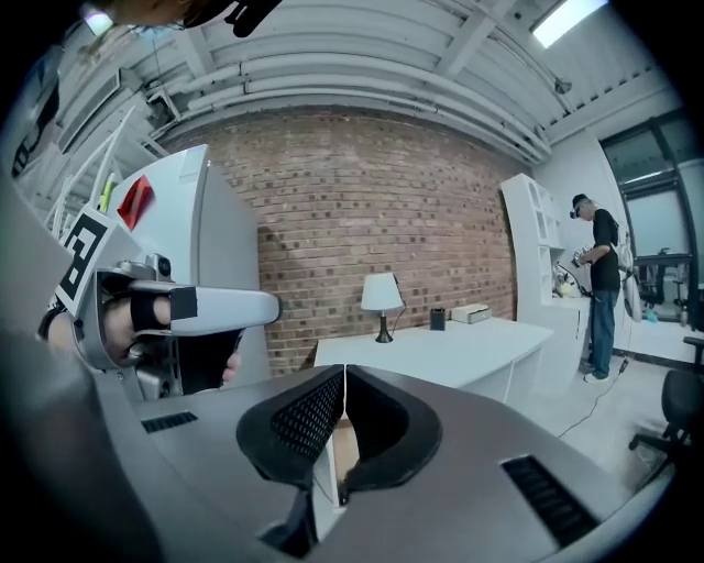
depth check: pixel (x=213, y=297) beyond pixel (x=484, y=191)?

Nope

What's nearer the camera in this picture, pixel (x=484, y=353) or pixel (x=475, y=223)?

pixel (x=484, y=353)

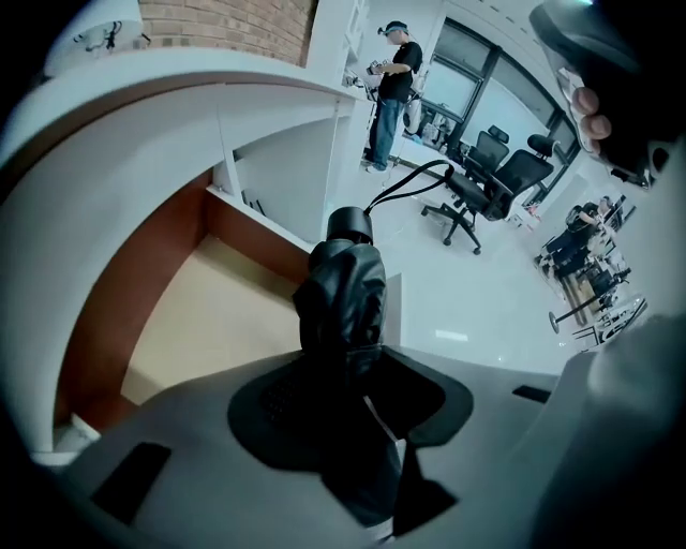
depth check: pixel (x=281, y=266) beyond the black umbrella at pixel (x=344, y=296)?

Yep

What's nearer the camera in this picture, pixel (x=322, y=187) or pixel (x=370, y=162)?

pixel (x=322, y=187)

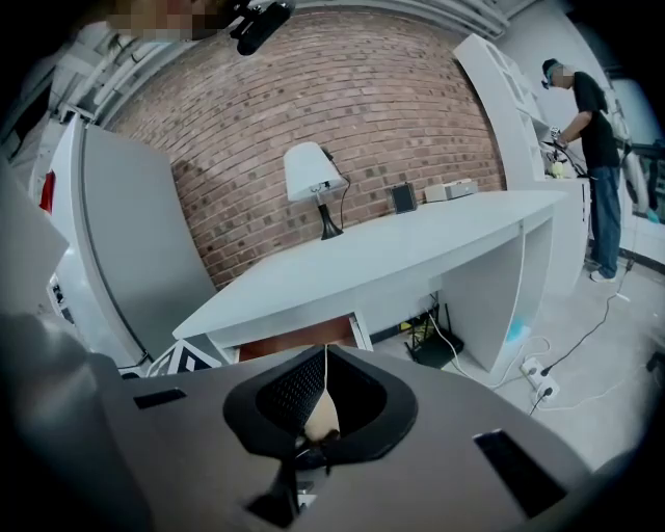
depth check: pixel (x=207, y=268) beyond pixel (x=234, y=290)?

Yep

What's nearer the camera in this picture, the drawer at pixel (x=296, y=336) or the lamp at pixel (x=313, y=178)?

drawer

